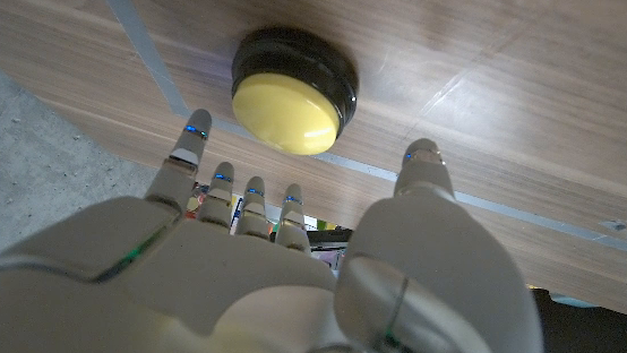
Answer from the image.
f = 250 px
Range to the point at (441, 96)?
[A] 3.2 inches [B] 6.1 inches
=> [B]
Say the depth of the point at (166, 88).
[A] 4.1 inches [B] 8.7 inches
=> [B]
How far is the point at (547, 17) from me, looking through this camera?
[A] 4.2 inches [B] 2.1 inches [C] 3.0 inches
=> [A]
So how far is the point at (441, 96) from the point at (6, 180)?
[A] 30.6 inches [B] 13.0 inches [C] 46.9 inches [D] 19.9 inches
=> [D]
What is the distance between the camera and the point at (281, 45)?
[A] 5.4 inches [B] 11.0 inches [C] 15.7 inches [D] 7.7 inches
=> [A]
How far off is the point at (65, 33) from whoever took this picture?
[A] 7.4 inches [B] 3.4 inches [C] 5.0 inches [D] 2.3 inches
=> [A]
Compute the norm of the vector from the point at (65, 33) to the point at (547, 17).
[A] 11.9 inches [B] 18.1 inches
=> [A]
What's the depth of the point at (312, 214) in this frame?
[A] 27.8 inches [B] 41.8 inches [C] 18.5 inches
=> [C]
